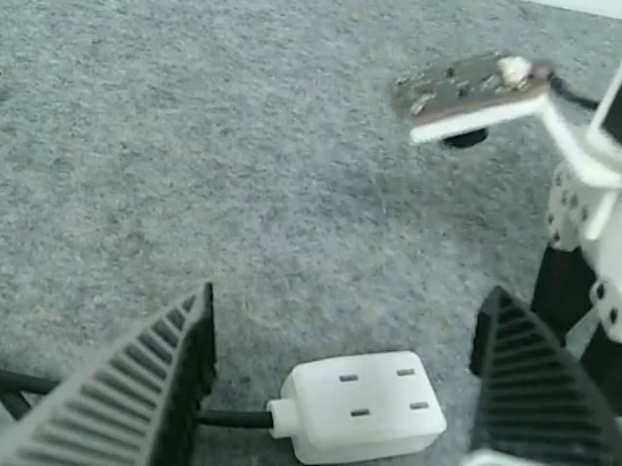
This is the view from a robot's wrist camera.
how long is the plug at 368,406 actually, not in the image
Measure in cm. No need to be exact. Leave out the unit.
5
Give me the range from the camera to the plug at 368,406. Measure in cm. No need to be exact. Leave out the unit.
19
